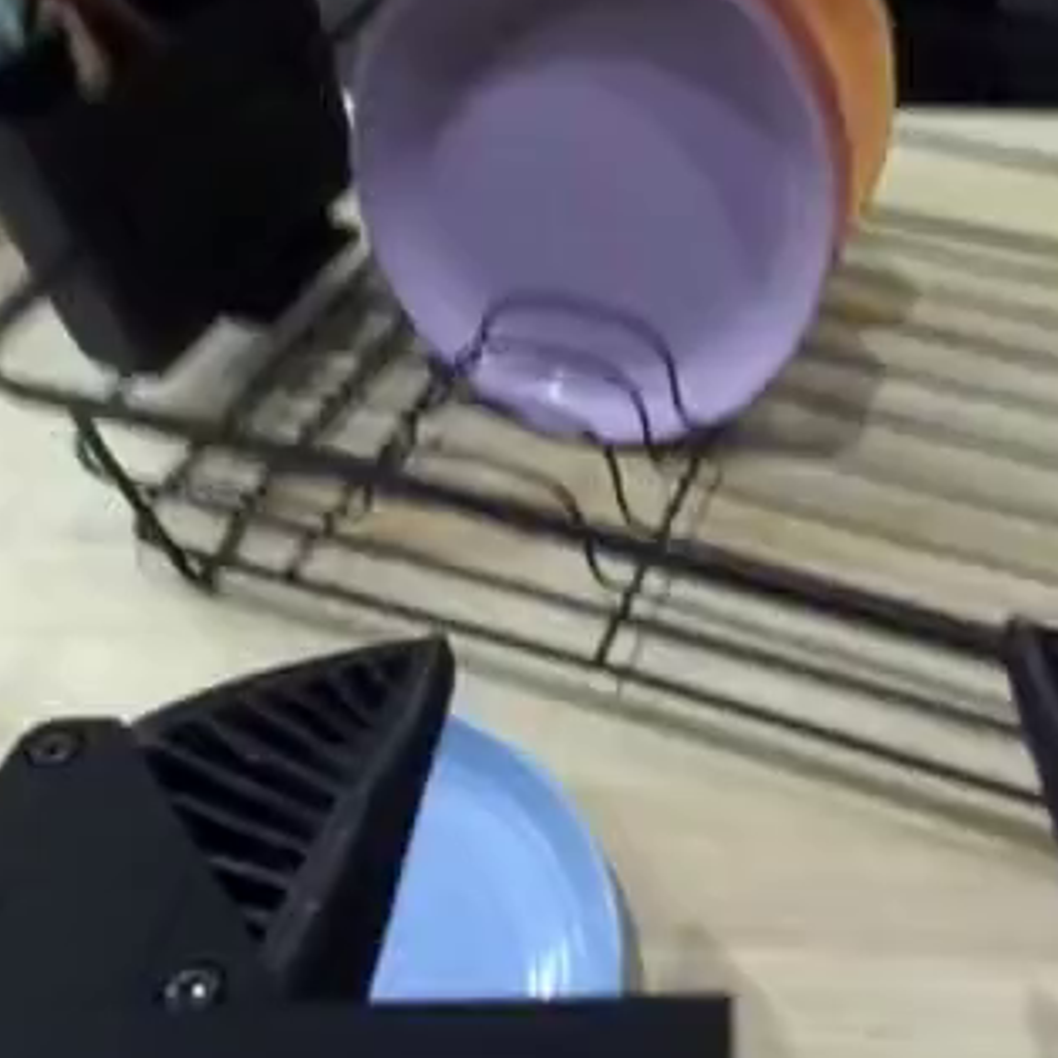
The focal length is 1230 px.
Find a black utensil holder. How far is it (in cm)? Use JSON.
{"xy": [163, 183], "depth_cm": 42.2}
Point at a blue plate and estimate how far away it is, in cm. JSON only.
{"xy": [507, 911], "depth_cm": 34.0}
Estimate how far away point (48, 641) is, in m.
0.407
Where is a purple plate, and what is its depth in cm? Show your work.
Position in the image: (598, 176)
Edge pixels: (362, 193), (837, 193)
Size in pixels = 837 − 362 = 475 px
True size ≈ 17.4 cm
Distance from the camera = focal length × true size ÷ size in pixels = 1230 × 17.4 ÷ 475 = 45.1 cm
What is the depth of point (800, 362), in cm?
50.4
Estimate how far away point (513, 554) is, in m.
0.435
